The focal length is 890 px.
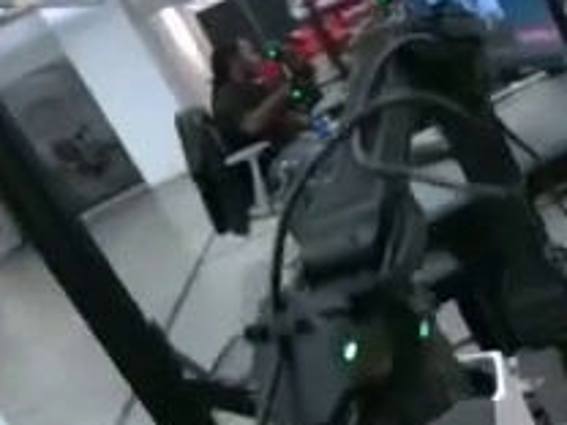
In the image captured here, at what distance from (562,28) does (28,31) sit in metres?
5.092

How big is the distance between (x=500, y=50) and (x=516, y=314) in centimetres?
65.1

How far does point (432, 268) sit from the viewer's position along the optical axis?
4.312ft

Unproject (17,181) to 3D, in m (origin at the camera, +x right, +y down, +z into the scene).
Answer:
(-0.205, -0.023, 0.789)

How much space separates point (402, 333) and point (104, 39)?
5412 millimetres

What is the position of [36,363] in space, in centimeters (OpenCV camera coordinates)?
(-139.8, 90.3, 563.2)

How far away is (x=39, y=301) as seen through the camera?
612.4cm

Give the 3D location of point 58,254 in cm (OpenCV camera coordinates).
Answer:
(-17.9, 3.7, 80.1)

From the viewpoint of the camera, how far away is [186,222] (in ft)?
18.582

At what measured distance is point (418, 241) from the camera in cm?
56.4

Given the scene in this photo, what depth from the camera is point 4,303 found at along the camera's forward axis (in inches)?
240.95

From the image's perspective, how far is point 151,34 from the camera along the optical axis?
18.510ft

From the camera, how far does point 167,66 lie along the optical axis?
5700 millimetres

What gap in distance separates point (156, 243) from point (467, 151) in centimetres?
481.7

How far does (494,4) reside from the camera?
4.132 ft

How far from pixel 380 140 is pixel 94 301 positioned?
0.315m

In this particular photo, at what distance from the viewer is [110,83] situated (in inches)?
227.50
